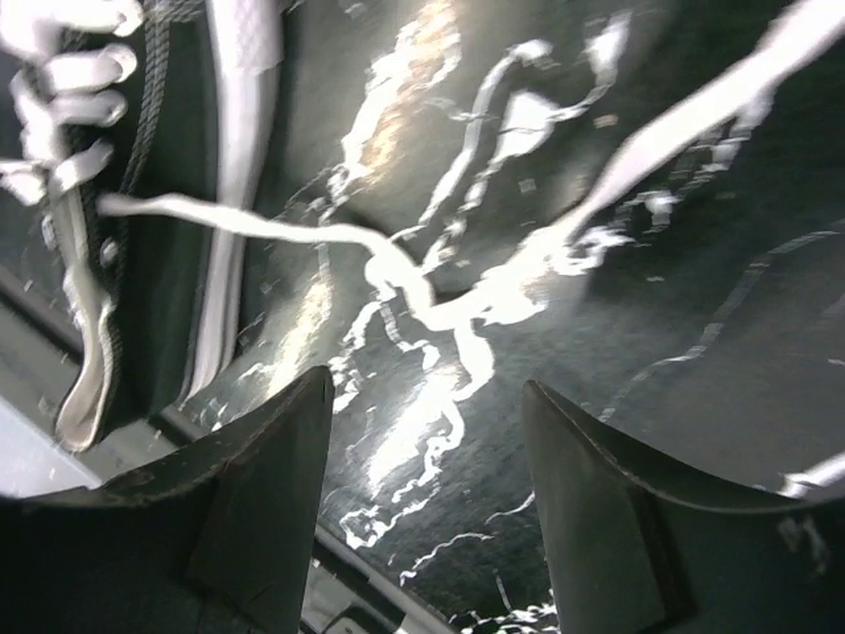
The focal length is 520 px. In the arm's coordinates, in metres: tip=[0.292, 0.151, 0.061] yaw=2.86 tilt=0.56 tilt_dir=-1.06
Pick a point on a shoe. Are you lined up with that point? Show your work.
Shoe: pixel (148, 99)
Where the gripper would land: (481, 313)
Error right in the image ≈ -0.105 m
Error up in the image ≈ 0.075 m
Image right, in the arm's axes = (cos(yaw), sin(yaw)) = (cos(2.86), sin(2.86)) = (-0.961, 0.278)
Image up, in the arm's axes = (-sin(yaw), cos(yaw)) = (-0.278, -0.961)
Move = error right * image right + error up * image up = -0.105 * (-0.961, 0.278) + 0.075 * (-0.278, -0.961) = (0.080, -0.101) m
Goal = tip + move = (0.292, 0.151) + (0.080, -0.101) = (0.372, 0.050) m
Length of the move = sqrt(0.080^2 + (-0.101)^2) = 0.129 m
Lined up (within 0.02 m)? 0.129 >= 0.02, so no
